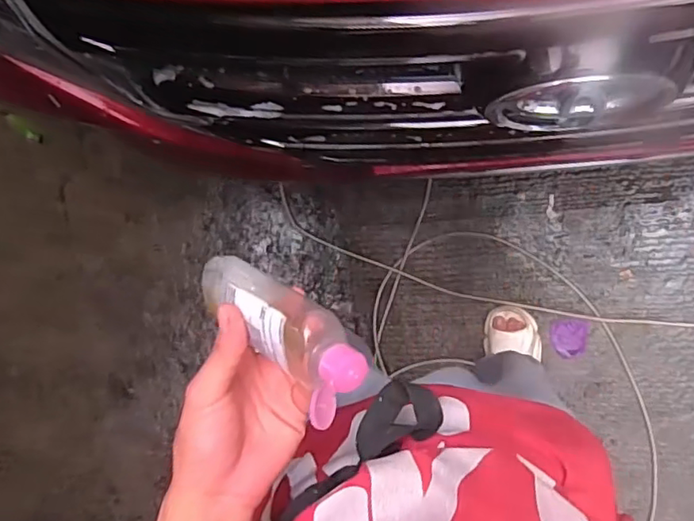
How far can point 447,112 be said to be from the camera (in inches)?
18.83

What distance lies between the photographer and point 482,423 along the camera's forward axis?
49.5 centimetres

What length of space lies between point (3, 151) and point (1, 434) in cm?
60.7

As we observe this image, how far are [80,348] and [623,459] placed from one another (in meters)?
1.20

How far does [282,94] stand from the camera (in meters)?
0.50

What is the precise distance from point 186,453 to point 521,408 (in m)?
0.32

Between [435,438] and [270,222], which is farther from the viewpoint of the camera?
[270,222]

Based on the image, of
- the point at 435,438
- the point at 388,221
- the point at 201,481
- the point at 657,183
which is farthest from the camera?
the point at 388,221

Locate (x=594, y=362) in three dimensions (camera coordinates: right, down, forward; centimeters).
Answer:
(52.9, 21.7, 115.7)

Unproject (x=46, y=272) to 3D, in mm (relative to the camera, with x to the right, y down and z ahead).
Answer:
(-641, 28, 1386)

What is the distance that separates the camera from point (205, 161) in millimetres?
1223

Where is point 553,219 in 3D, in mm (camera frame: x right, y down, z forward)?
(439, -87, 1166)

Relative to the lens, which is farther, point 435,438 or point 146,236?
point 146,236

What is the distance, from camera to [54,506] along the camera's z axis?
1305 mm

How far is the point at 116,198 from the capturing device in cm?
130.8

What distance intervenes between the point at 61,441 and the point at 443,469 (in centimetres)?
117.3

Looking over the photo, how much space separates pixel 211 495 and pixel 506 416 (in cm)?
27.6

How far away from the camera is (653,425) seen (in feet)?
3.69

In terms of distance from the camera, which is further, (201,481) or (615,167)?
(615,167)

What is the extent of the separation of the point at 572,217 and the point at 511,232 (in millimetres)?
132

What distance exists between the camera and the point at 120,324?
1.32 metres

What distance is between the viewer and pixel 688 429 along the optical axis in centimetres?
110.6

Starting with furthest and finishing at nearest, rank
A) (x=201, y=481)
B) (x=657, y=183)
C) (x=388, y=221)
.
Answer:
(x=388, y=221)
(x=657, y=183)
(x=201, y=481)
